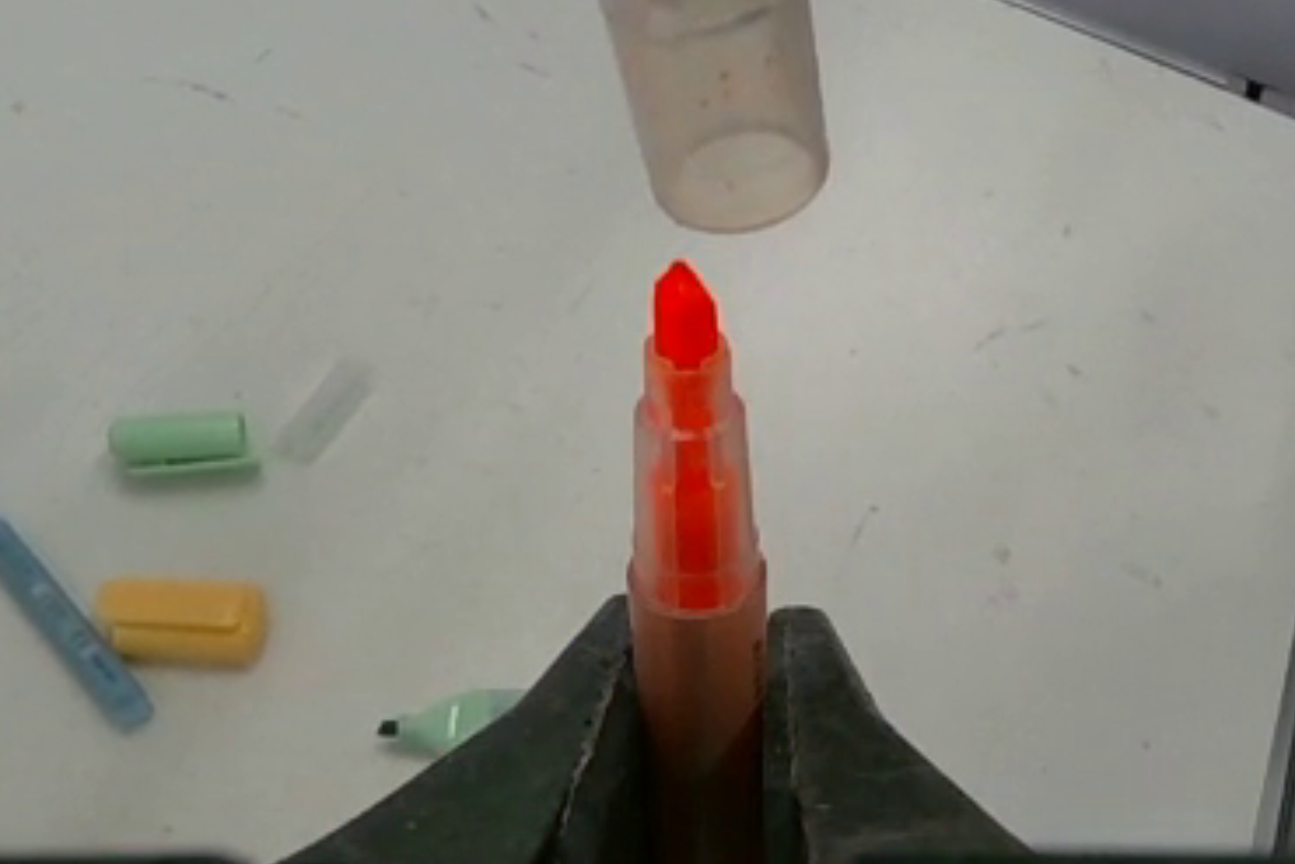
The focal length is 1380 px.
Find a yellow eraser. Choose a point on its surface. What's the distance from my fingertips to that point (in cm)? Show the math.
Where the fingertips would meet: pixel (718, 636), depth ≈ 14.9 cm
Yellow eraser: pixel (201, 624), depth ≈ 39.6 cm
Ahead = object depth - fingertip depth = 39.6 - 14.9 = 24.7 cm
Right of the fingertips ≈ -15.8 cm
Down from the fingertips ≈ 2.5 cm
Straight-line distance = √(ahead² + right² + down²) = √(24.7² + (-15.8)² + 2.5²) = 29.4 cm
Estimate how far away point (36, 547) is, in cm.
41.7
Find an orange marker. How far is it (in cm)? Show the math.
Location: (698, 564)
Opposite edges: (642, 700), (761, 699)
Size in pixels = √((761 - 642)² + (700 - 699)²) = 119 px
Actual size ≈ 1.0 cm
Depth = focal length · actual size / size in pixels = 1380 · 1.0 / 119 = 11.6 cm
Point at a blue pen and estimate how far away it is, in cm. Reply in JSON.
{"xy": [12, 564], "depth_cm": 40.3}
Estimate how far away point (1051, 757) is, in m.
0.441
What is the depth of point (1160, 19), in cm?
73.0
